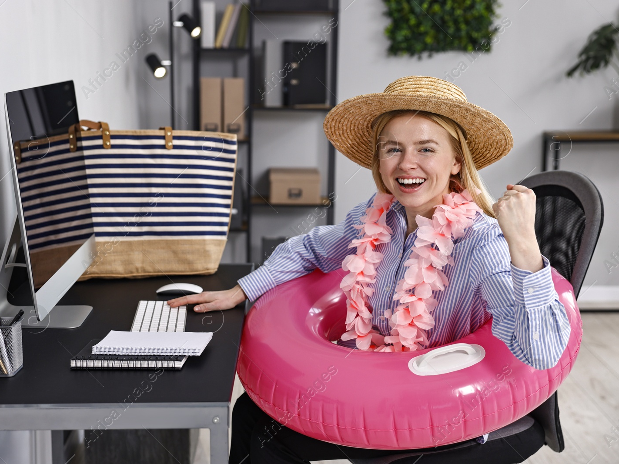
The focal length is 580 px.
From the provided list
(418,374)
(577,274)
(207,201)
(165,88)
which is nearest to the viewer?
(418,374)

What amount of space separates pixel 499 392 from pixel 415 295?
331 millimetres

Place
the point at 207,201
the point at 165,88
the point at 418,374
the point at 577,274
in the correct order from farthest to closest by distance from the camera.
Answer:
the point at 165,88
the point at 207,201
the point at 577,274
the point at 418,374

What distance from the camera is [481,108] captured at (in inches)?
54.1

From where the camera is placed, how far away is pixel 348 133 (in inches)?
66.2

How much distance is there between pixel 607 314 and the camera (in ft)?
12.2

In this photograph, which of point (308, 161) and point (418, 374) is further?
point (308, 161)

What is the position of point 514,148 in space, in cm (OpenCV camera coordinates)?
(135, -55, 386)

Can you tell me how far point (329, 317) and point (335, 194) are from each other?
2.30 metres

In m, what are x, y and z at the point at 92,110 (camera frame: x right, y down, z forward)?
(-0.92, -0.51, 2.43)

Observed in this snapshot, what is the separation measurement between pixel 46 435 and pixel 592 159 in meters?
3.53

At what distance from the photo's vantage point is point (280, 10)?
344 centimetres

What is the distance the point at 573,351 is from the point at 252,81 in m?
2.74

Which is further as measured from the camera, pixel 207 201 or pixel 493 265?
pixel 207 201

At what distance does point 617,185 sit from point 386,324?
3.01 meters

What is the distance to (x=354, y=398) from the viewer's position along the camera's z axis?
3.69 ft

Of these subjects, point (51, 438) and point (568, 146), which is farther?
point (568, 146)

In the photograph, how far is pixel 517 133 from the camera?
3825 mm

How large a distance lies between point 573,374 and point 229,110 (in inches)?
93.9

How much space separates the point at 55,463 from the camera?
1892 millimetres

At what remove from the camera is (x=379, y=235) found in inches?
62.9

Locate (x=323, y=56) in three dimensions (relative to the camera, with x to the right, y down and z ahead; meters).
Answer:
(0.09, -1.06, 3.50)

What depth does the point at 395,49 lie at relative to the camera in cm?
369
